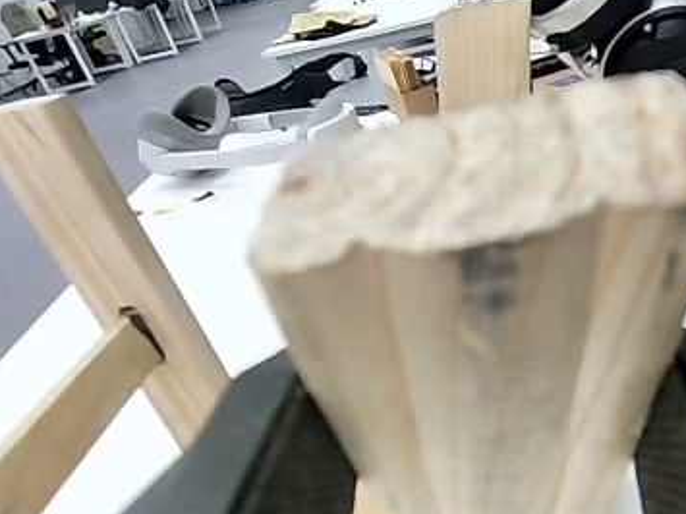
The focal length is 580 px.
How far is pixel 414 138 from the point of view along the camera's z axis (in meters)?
0.07

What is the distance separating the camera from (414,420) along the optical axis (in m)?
0.07

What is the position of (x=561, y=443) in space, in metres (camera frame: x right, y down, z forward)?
(0.028, 0.024, 0.071)

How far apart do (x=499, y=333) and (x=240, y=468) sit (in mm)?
30

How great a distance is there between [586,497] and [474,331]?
0.05 meters

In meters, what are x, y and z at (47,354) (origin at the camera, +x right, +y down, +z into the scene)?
(-0.266, 0.093, 0.603)

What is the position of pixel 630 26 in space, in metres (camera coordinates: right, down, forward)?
(0.145, -0.118, 0.287)

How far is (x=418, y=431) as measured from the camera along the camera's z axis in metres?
0.07

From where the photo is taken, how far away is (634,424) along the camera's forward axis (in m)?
0.07

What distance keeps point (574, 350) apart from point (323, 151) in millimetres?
35

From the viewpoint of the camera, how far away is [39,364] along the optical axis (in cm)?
58.8

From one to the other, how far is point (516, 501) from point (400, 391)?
0.108ft

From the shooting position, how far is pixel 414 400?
0.07 meters

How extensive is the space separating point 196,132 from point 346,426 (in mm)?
922

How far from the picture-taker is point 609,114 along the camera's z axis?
5.9 centimetres

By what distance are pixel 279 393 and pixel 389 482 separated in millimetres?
26

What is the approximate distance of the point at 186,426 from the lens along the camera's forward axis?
295 mm

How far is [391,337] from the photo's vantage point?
61 millimetres
